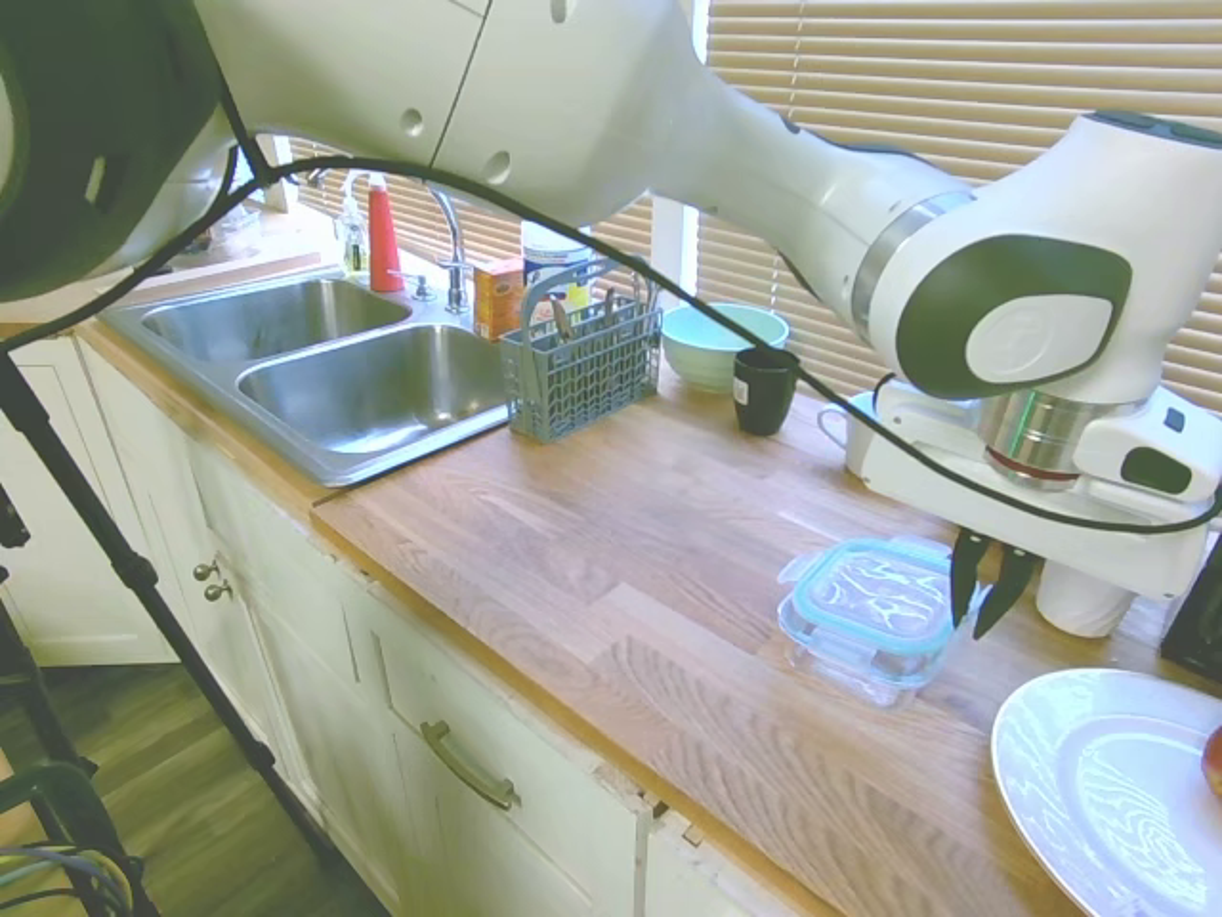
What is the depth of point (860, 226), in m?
0.390
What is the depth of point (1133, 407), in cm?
39.3
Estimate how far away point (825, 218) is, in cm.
41.7
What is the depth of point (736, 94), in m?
0.377
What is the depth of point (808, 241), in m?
0.428
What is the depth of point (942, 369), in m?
0.352
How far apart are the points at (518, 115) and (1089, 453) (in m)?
0.346
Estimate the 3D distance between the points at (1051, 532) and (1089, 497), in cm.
3.2
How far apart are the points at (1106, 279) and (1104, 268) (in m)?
0.005
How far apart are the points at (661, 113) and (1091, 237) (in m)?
0.207
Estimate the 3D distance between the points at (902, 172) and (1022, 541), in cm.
24.4
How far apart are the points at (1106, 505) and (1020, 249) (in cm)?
19.5
